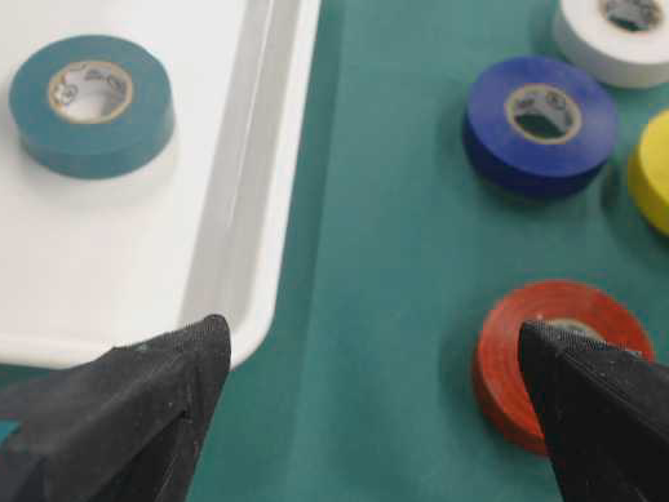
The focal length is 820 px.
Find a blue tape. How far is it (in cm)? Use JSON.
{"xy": [114, 147], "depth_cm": 35.6}
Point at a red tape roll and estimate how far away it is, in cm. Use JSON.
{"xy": [574, 306], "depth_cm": 34.5}
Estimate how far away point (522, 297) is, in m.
0.345
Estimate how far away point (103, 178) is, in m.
0.368
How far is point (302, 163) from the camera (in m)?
0.388
